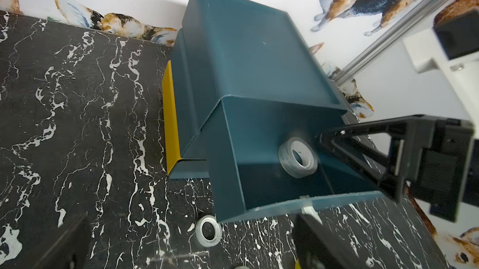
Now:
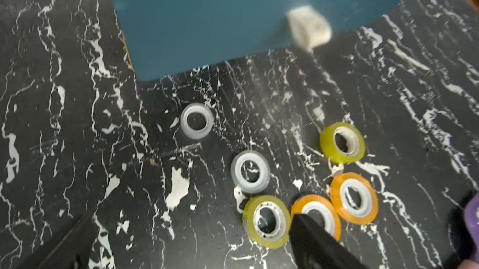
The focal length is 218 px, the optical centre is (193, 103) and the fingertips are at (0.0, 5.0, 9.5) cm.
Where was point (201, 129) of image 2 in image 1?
[211, 239]
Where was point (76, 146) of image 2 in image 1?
[113, 233]
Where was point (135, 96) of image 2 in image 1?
[164, 197]
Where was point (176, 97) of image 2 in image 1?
[195, 204]
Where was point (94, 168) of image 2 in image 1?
[123, 257]
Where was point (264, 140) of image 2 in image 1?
[255, 259]
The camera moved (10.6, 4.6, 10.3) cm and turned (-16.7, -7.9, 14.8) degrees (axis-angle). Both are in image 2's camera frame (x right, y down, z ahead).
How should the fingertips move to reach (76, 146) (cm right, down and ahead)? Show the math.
Same point in image 1: (113, 233)
Lens distortion: small
Without the rotation = (113, 233) rotated by (16.7, 7.9, -14.8) degrees = (176, 166)
Disparity in x = 176 - 76 = 100 px
Pixels from centre = 176 - 193 = -17 px
Depth = (focal length × move right - pixels from centre × move ahead) / disparity = (218 × 10.6 - (-17) × 10.3) / 100 = (2310.8 - (-175.1)) / 100 = 2485.9 / 100 = 24.9 cm
Right of the camera ≈ -13.4 cm
Down from the camera ≈ 4.7 cm
Offset = (right, down, depth) - fingertips = (-13.4, 4.7, 24.9) - (0.0, 5.0, 9.5) = (-13.4, -0.3, 15.4) cm
Would closing now pinch that exact spot? no
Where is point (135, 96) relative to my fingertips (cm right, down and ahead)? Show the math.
Same point in image 1: (164, 197)
Lens distortion: small
Without the rotation = (164, 197) rotated by (16.7, 7.9, -14.8) degrees = (210, 129)
Disparity in x = 210 - 135 = 75 px
Pixels from centre = 210 - 193 = 17 px
Depth = (focal length × move right - pixels from centre × move ahead) / disparity = (218 × 10.6 - 17 × 10.3) / 75 = (2310.8 - 175.1) / 75 = 2135.7 / 75 = 28.5 cm
Right of the camera = (x - centre x) × depth / focal length = (135 - 193) × 28.5 / 218 = -7.6 cm
Down from the camera = (y - centre y) × depth / focal length = (96 - 103) × 28.5 / 218 = -0.9 cm
Offset = (right, down, depth) - fingertips = (-7.6, -0.9, 28.5) - (0.0, 5.0, 9.5) = (-7.6, -5.9, 19.0) cm
Would closing now pinch that exact spot? no
